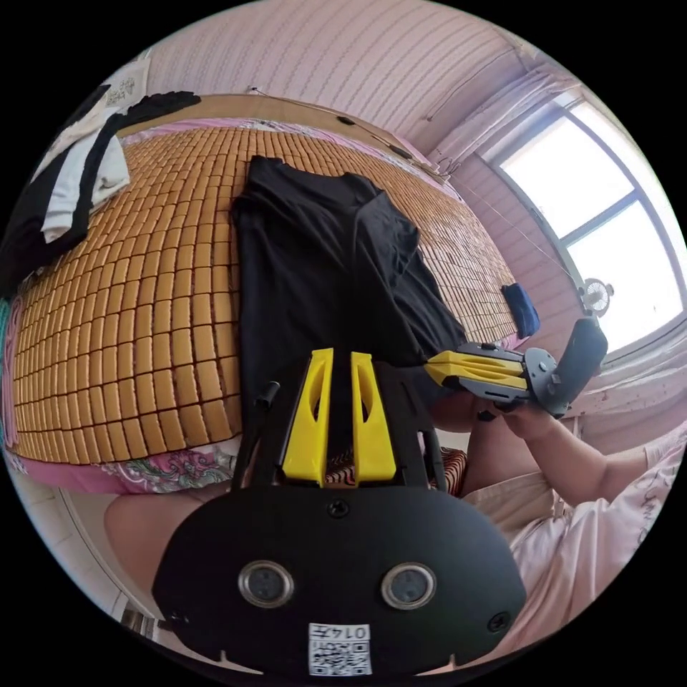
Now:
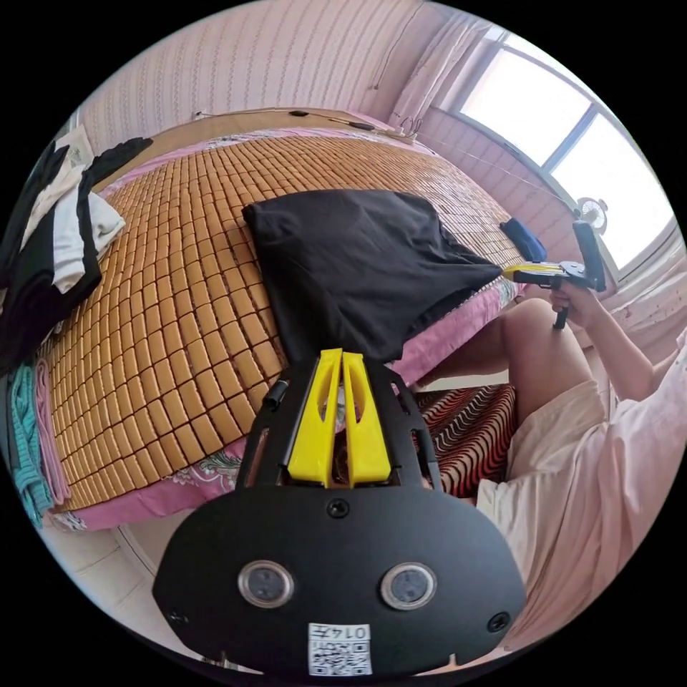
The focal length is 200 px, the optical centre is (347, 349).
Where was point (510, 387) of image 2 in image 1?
[463, 456]
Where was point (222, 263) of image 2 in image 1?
[197, 258]
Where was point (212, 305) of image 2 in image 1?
[172, 303]
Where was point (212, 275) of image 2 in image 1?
[183, 269]
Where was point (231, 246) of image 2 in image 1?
[213, 242]
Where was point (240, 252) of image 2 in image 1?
[218, 252]
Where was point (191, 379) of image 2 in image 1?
[132, 377]
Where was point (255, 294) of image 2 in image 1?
[217, 304]
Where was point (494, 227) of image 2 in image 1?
[496, 288]
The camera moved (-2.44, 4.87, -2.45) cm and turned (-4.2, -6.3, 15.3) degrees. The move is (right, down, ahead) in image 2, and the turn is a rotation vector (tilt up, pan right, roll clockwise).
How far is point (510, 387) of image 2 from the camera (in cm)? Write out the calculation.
Same point in image 1: (463, 456)
Lens distortion: too large to triangulate
Depth by eye ≈ 38.5 cm
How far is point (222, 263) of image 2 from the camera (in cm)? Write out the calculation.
Same point in image 1: (197, 258)
Lens distortion: too large to triangulate
Depth by eye ≈ 27.7 cm
